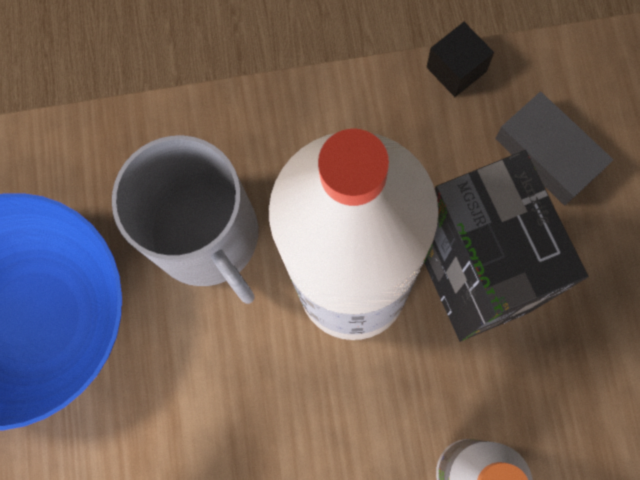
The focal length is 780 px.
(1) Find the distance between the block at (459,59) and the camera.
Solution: About 0.633 m
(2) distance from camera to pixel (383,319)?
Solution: About 0.535 m
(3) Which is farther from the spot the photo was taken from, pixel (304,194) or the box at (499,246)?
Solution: The box at (499,246)
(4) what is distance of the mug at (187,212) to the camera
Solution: About 0.648 m
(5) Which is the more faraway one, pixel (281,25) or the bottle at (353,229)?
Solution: Pixel (281,25)
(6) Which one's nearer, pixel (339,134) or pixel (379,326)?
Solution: Pixel (339,134)
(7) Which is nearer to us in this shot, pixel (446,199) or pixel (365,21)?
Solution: Pixel (446,199)
